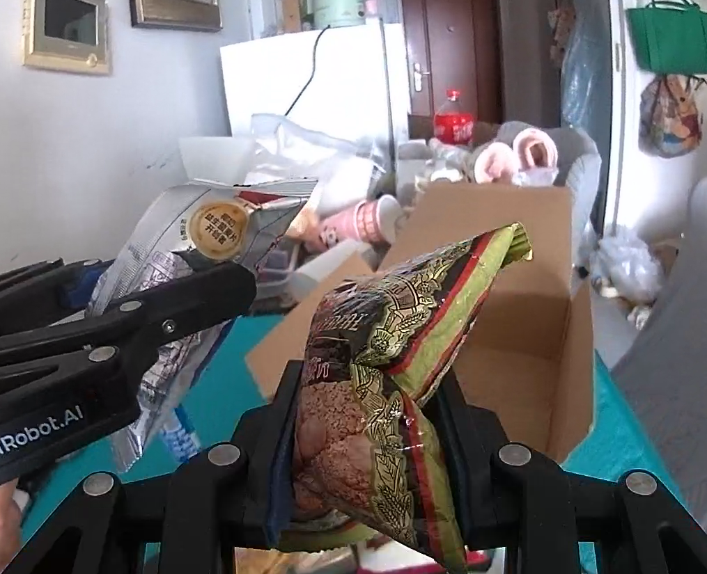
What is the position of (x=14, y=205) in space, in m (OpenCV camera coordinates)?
(-0.502, -0.109, 0.480)

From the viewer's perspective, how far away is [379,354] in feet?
0.286

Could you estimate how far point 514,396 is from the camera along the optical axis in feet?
1.398

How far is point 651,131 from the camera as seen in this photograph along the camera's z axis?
5.144 ft

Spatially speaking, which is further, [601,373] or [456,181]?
[456,181]

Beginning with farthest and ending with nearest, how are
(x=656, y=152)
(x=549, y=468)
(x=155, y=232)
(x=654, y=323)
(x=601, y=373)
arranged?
(x=656, y=152) > (x=654, y=323) > (x=601, y=373) > (x=155, y=232) > (x=549, y=468)

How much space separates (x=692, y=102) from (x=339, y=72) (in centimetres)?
171.8

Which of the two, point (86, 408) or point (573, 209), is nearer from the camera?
point (86, 408)

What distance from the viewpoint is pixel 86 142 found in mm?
643

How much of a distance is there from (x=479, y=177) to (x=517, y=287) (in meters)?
0.275

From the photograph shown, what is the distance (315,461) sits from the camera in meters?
0.083

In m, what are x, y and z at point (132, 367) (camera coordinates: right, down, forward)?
(-0.053, 0.020, 0.092)

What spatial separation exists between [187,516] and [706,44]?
88.94 inches

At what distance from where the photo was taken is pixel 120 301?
11.2cm

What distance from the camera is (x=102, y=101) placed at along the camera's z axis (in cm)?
66.9

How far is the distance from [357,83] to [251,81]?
299 mm

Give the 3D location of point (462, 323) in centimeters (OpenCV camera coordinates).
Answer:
(2.4, 0.8, 9.1)

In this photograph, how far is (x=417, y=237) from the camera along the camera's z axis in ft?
1.851

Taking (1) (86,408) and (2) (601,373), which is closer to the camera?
(1) (86,408)

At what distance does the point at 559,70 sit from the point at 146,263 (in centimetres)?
254.5

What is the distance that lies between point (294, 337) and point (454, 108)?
2.511 ft

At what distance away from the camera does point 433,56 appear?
138.94 inches

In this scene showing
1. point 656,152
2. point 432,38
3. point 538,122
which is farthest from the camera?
point 432,38
